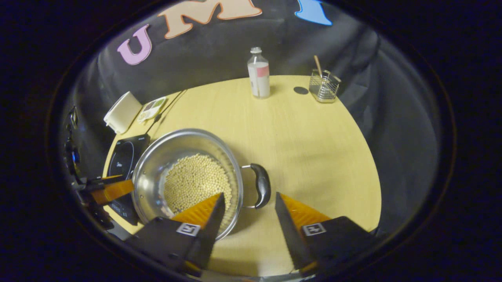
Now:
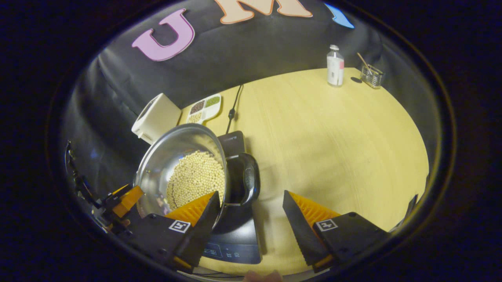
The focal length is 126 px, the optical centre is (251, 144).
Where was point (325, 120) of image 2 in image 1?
[212, 132]
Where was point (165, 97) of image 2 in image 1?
[131, 95]
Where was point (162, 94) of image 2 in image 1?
[129, 92]
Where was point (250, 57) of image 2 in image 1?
[192, 66]
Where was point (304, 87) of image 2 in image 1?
[225, 97]
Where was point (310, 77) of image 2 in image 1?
[243, 86]
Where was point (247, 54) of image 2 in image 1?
[189, 63]
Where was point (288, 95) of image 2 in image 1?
[204, 105]
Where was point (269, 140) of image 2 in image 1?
hidden
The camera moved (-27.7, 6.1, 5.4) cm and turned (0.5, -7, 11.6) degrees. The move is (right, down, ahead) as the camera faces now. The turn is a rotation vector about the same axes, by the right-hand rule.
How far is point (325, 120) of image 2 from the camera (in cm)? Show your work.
Match in image 1: (212, 132)
Lens distortion: too large to triangulate
Depth ≈ 30.0 cm
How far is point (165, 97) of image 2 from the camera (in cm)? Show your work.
Match in image 1: (131, 95)
Lens distortion: too large to triangulate
Depth ≈ 40.4 cm
